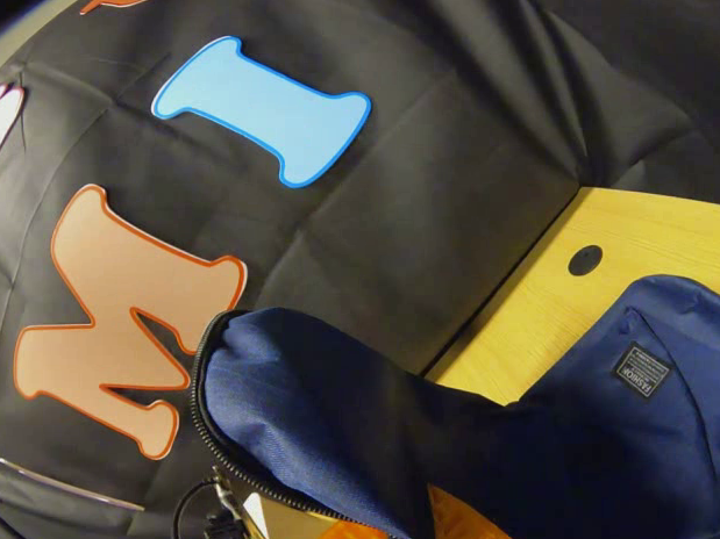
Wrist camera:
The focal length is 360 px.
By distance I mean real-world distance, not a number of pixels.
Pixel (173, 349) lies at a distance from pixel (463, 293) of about 0.364 m.
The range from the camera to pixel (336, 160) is 0.355 m.
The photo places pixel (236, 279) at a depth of 0.367 m.
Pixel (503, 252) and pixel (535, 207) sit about 0.086 m from each other.
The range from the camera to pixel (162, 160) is 0.310 m.
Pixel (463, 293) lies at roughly 0.430 m from the camera.
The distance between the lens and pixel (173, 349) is 0.362 m.
